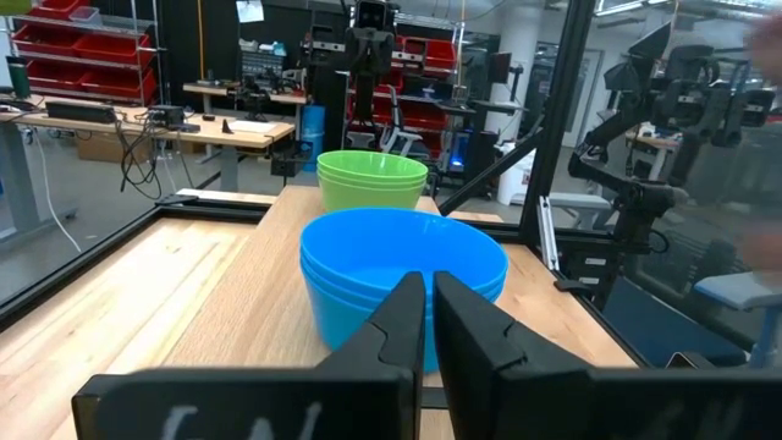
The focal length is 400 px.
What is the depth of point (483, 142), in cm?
374.4
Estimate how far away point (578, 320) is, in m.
0.57
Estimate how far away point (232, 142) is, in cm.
177.3
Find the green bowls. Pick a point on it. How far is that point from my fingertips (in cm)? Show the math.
Where the fingertips would meet: pixel (431, 293), depth ≈ 11.0 cm
Green bowls: pixel (373, 183), depth ≈ 37.2 cm
Forward = object depth − fingertip depth = 37.2 − 11.0 = 26.2 cm
Right of the fingertips ≈ -3.0 cm
Down from the fingertips ≈ -5.7 cm
Distance = √(forward² + right² + down²) = √(26.2² + (-3.0)² + (-5.7)²) = 27.0 cm
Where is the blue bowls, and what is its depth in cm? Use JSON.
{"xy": [374, 258], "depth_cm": 27.9}
